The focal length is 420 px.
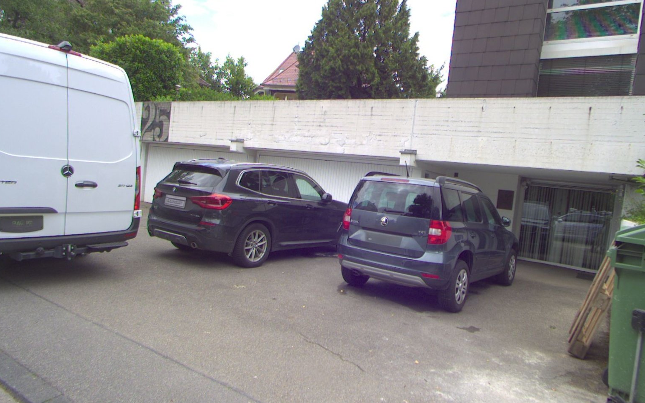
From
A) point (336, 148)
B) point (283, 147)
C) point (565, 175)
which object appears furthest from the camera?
point (283, 147)

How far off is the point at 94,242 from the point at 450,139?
22.2 feet

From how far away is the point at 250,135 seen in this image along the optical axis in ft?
39.7

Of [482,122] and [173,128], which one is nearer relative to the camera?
[482,122]

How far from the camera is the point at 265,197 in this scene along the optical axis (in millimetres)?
6970

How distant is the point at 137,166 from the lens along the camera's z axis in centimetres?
562

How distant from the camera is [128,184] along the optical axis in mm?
5542

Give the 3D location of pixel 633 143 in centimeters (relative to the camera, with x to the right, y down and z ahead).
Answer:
(541, -98, 689)

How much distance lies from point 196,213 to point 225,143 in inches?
264

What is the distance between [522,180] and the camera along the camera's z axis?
10309 mm

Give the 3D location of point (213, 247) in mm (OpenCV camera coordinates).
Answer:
(-1577, 651, 6203)

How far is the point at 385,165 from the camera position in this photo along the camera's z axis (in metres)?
10.3

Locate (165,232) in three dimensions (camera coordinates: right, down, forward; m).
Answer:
(-2.29, 0.44, 6.26)

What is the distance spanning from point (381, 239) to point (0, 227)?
163 inches

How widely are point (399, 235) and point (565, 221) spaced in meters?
7.05

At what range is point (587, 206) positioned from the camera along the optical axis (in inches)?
381

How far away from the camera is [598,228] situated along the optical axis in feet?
31.7

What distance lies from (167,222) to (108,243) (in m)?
1.18

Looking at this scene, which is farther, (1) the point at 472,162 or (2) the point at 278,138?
(2) the point at 278,138

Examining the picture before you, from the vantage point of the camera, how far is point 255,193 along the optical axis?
268 inches

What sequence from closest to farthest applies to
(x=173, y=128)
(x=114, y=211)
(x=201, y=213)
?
(x=114, y=211) < (x=201, y=213) < (x=173, y=128)

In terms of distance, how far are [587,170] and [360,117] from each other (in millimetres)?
4990

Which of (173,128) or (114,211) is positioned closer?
(114,211)
